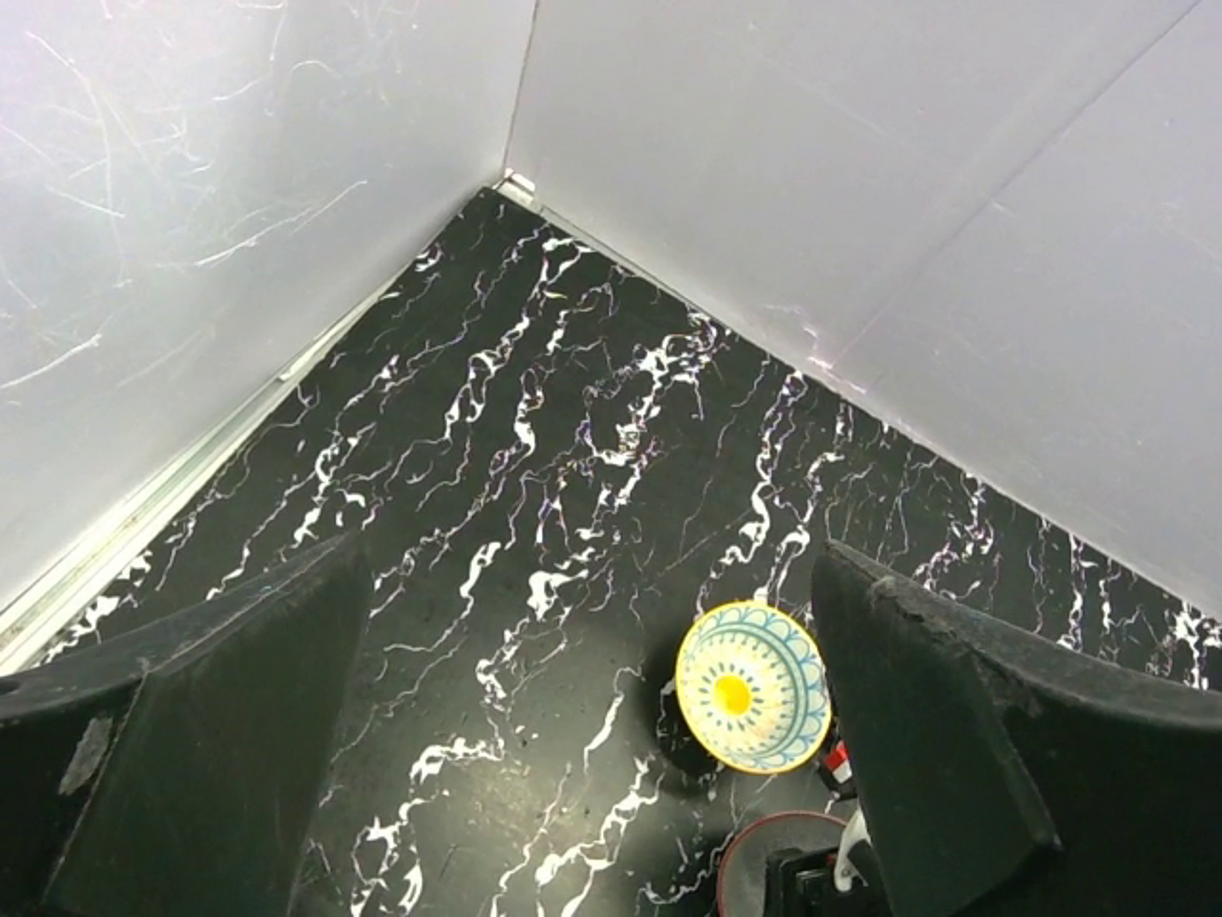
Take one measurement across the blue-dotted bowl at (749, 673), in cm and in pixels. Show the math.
Actual size ~ 12.0 cm
Edge pixels: (731, 605), (773, 772)
Size in the image = sqrt((773 - 731)**2 + (772 - 605)**2) = 172 px
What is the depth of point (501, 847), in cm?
49.5
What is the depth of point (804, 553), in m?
0.67
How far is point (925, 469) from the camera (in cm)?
75.5
